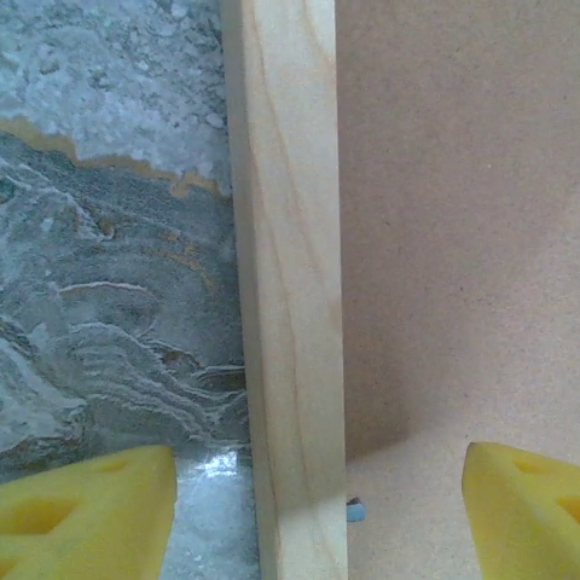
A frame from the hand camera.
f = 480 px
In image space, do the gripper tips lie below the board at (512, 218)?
Yes.

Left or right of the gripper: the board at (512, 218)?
Hmm, right.

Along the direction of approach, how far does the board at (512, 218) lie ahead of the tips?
Approximately 41 millimeters.

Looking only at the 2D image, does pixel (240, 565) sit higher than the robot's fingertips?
No.

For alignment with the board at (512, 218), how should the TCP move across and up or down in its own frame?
Shift 46 millimeters right and 39 millimeters up.

